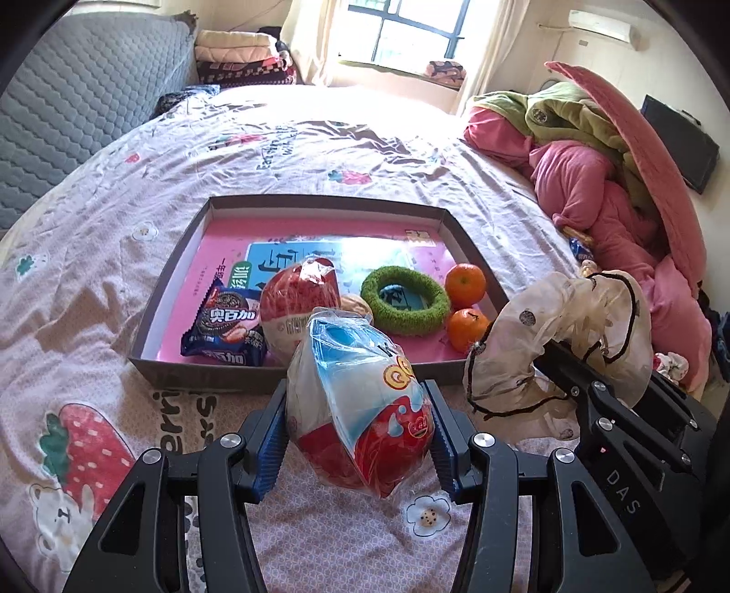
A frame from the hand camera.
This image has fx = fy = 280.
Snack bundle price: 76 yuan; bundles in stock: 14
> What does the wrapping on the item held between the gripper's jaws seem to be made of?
It seems to be made of thin, shiny plastic.
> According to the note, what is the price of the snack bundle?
The snack bundle costs 76 yuan.
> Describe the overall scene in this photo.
A black gripper holds a shiny red, white and blue package above a bed with a patterned sheet. Behind it, a shallow box holds snacks, a fuzzy ring and two small round fruits. A bright window, a padded headboard and a heap of pink and green bedding are in the background.
> Looking at this photo, is the spot at 322,317 farther from the camera than the spot at 361,402? (yes/no)
Yes
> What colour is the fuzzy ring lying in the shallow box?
Green
